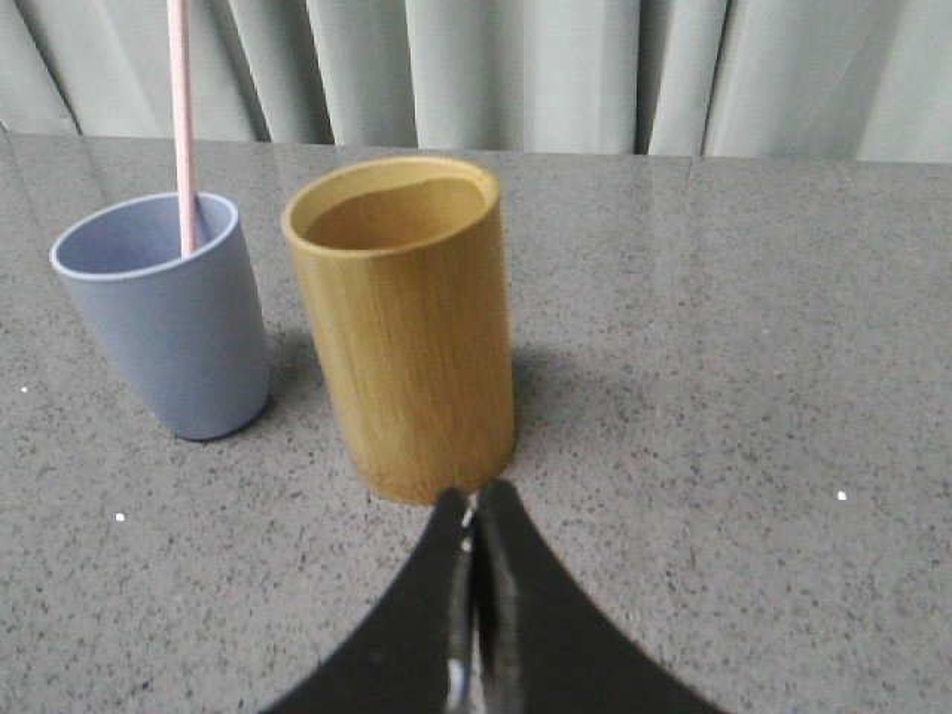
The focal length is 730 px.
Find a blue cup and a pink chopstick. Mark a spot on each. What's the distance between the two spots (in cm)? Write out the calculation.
Blue cup: at (176, 320), depth ≈ 30.6 cm
Pink chopstick: at (186, 89), depth ≈ 32.1 cm
Gap in the image plane ≈ 10.1 cm
Depth gap = 32.1 − 30.6 = 1.5 cm
Total distance = √(gap in the image plane² + depth gap²) = √(10.1² + 1.5²) = 10.2 cm
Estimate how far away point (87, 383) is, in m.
0.410
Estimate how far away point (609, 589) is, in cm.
27.9
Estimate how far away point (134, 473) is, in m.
0.349
